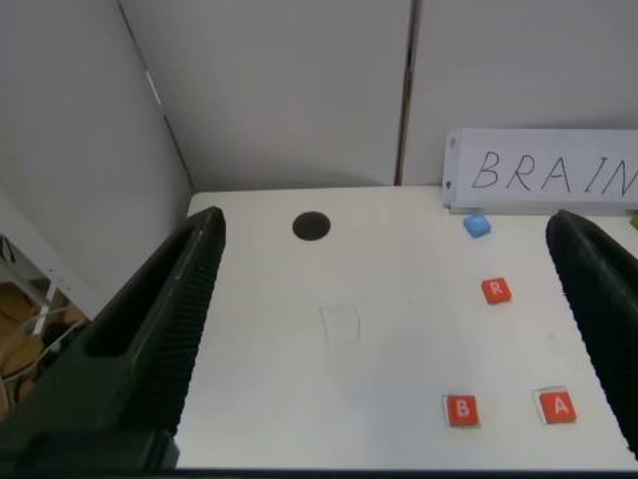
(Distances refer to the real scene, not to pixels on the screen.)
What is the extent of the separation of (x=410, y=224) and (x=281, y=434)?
0.349 m

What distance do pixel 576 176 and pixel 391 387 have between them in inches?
17.00

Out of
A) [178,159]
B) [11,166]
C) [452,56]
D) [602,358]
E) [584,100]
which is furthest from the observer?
[178,159]

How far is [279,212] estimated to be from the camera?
69.1 cm

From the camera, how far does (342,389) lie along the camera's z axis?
20.10 inches

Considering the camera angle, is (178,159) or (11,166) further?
(178,159)

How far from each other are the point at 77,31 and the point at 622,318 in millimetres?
505

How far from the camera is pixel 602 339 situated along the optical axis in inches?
3.56

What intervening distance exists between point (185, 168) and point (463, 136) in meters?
0.443

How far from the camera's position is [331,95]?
0.589 metres

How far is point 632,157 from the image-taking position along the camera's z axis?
2.008ft

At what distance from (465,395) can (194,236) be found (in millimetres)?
459

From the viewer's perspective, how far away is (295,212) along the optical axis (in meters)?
0.688

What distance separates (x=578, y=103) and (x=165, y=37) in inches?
22.24

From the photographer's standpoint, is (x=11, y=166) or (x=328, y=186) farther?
(x=328, y=186)

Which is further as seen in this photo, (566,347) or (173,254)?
(566,347)

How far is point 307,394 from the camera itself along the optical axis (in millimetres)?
509

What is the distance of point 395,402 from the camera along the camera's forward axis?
49.6 centimetres

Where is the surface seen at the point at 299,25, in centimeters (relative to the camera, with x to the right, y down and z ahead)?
(-2.2, -25.7, 51.7)

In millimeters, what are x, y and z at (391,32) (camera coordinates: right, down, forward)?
(89, -253, 517)

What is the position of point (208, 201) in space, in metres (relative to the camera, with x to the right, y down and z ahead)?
(-0.179, -0.062, 0.714)

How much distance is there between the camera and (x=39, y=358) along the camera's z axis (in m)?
1.308

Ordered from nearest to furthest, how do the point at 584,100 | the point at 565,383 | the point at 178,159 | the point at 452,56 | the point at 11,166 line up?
the point at 11,166
the point at 565,383
the point at 452,56
the point at 584,100
the point at 178,159
